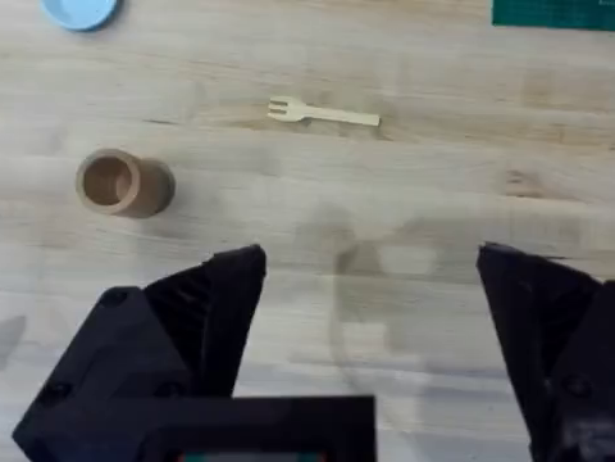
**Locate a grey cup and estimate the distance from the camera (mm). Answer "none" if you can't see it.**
none

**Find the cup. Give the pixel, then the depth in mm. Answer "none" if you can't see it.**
column 124, row 182, 443 millimeters

